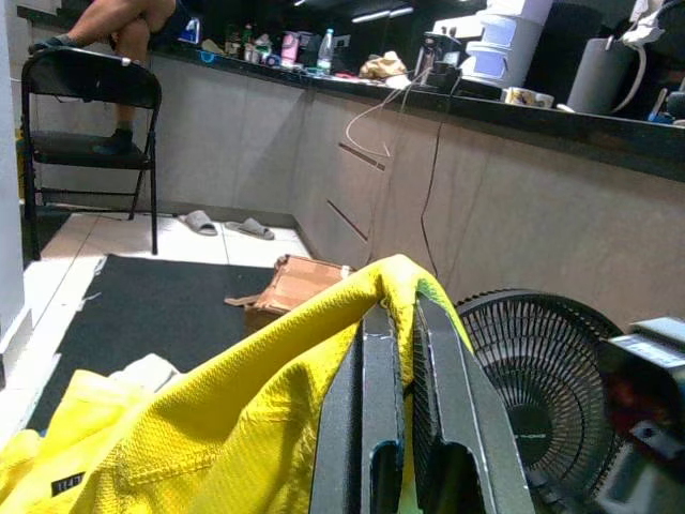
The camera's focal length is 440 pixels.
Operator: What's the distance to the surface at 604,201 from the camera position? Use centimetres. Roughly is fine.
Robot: 69
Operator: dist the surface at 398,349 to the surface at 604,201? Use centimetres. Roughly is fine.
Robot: 73
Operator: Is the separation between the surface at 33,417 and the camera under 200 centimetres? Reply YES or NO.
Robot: YES.
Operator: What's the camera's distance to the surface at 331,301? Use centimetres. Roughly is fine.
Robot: 11
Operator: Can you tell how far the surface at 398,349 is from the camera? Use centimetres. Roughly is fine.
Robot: 9
